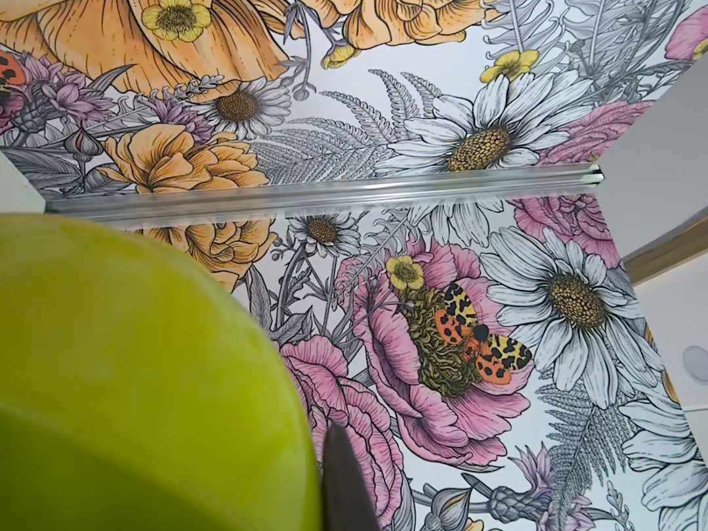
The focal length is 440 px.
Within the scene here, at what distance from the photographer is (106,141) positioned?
550mm

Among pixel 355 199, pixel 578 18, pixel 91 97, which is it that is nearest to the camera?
pixel 91 97

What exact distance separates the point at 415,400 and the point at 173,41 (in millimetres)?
554

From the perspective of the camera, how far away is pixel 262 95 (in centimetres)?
52.8

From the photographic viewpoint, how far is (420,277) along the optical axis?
755 mm

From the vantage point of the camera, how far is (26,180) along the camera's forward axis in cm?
54.9

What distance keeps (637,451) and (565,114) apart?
473 mm

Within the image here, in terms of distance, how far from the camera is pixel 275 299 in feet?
2.306

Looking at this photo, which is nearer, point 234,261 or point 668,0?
point 668,0

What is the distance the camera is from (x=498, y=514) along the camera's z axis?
666 millimetres

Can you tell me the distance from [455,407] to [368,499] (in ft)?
2.138

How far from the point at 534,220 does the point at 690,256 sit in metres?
1.431

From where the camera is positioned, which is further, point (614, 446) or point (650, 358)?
point (650, 358)

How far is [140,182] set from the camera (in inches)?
25.62

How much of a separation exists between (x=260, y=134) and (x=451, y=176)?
36.0 centimetres

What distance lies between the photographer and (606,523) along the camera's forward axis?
68.7 centimetres

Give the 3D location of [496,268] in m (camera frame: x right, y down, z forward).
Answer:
(0.235, -0.002, 0.783)

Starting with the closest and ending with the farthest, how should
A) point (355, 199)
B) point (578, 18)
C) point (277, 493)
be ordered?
point (277, 493) → point (578, 18) → point (355, 199)

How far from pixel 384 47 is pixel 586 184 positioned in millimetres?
535

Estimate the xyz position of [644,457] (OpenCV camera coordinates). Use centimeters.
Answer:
(41.1, 25.0, 72.4)

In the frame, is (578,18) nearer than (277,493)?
No

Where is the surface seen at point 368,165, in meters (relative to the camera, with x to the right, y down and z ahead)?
(0.020, -0.158, 0.726)

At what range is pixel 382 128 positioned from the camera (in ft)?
2.092
